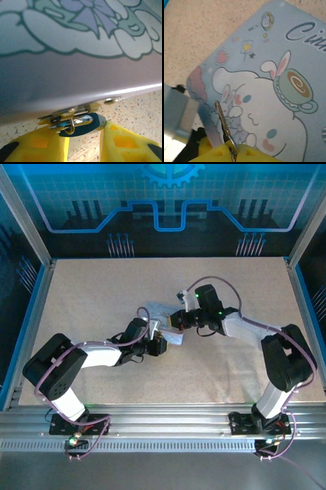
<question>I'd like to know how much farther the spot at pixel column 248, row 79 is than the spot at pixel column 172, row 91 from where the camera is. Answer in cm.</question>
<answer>3.7 cm</answer>
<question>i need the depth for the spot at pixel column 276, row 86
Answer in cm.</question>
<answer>13.9 cm</answer>
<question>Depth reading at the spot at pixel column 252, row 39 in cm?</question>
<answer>17.1 cm</answer>
